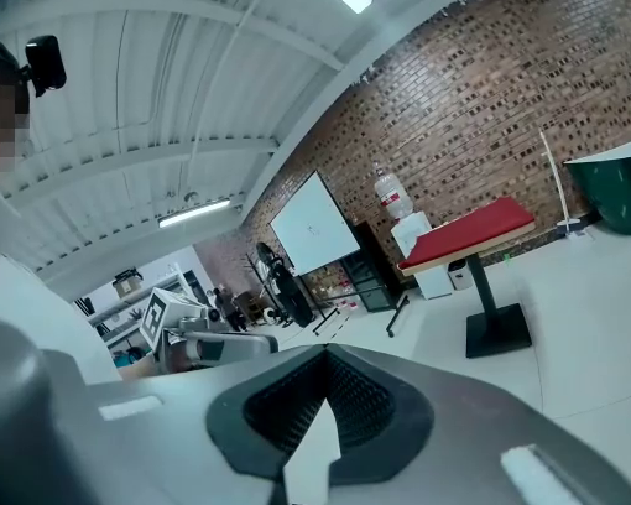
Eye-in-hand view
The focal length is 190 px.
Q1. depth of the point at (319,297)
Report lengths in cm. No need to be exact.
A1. 292 cm

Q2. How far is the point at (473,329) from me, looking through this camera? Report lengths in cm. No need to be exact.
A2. 97 cm

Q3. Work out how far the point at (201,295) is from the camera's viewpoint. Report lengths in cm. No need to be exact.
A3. 680 cm

